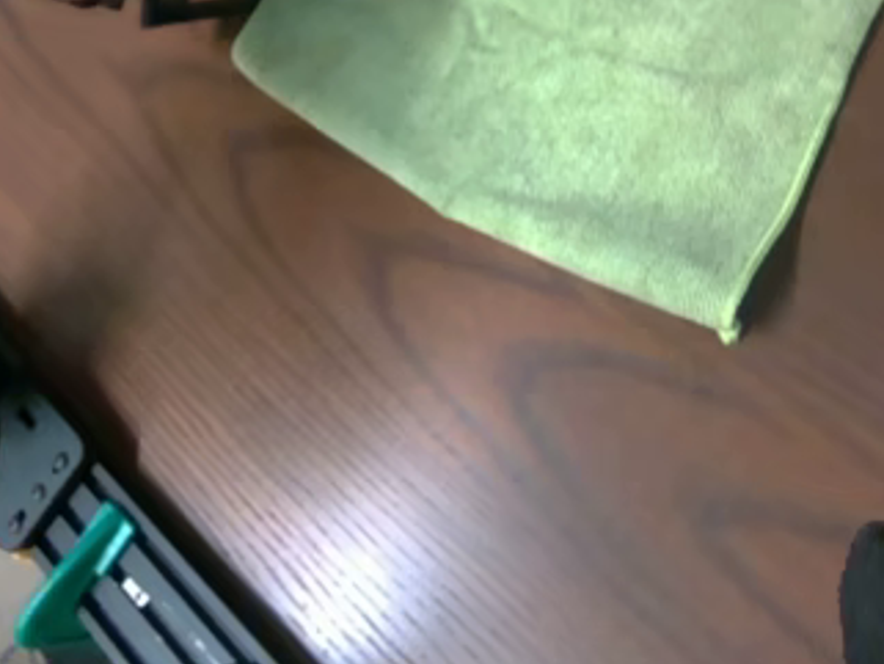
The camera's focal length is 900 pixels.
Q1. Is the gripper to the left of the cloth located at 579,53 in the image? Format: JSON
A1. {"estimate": true}

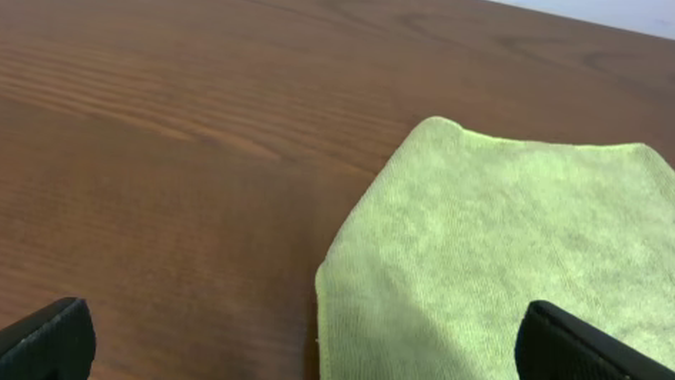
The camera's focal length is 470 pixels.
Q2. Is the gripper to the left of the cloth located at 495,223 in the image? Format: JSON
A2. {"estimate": true}

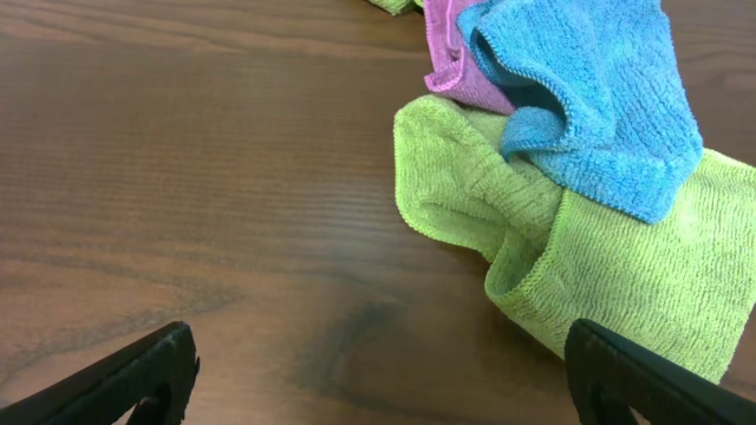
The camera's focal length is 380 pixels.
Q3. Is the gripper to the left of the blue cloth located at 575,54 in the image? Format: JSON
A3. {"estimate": true}

